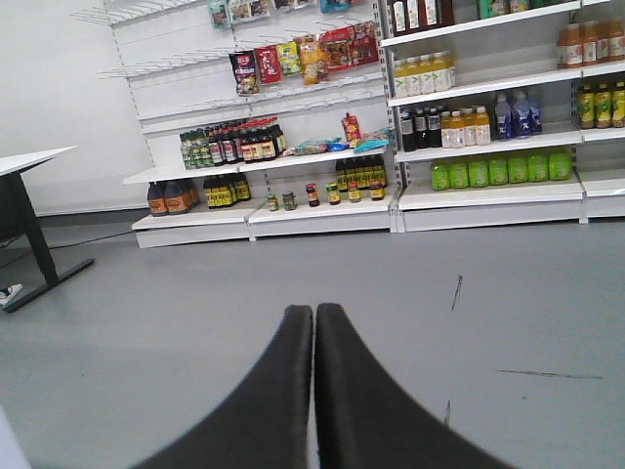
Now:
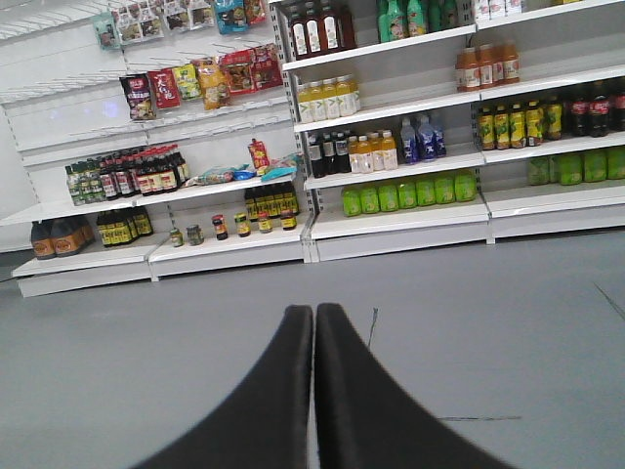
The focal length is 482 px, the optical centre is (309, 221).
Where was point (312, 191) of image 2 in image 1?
[401, 165]
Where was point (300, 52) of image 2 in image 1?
[398, 29]
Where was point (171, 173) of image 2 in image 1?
[271, 143]
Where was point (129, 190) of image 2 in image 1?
[233, 157]
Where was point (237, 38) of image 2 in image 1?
[339, 16]
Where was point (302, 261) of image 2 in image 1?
[388, 230]
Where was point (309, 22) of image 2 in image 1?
[409, 0]
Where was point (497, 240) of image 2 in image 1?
[590, 220]
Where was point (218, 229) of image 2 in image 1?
[311, 196]
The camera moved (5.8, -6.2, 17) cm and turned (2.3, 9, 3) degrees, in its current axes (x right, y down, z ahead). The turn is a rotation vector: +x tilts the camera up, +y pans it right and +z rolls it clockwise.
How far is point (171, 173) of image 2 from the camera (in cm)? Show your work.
In image 1: (271, 143)
Lens distortion: small
With the camera's turn undone = (271, 143) rotated by (-2.3, -9, -3) degrees = (190, 165)
Parallax in x = 190 - 171 = 19 px
Pixels from centre = 190 - 309 = -119 px
Depth = (focal length * move right - pixels from centre * move ahead) / parallax = (482 * 5.8 - (-119) * 17) / 19 = (2795.6 - (-2023)) / 19 = 4818.6 / 19 = 253.6 cm
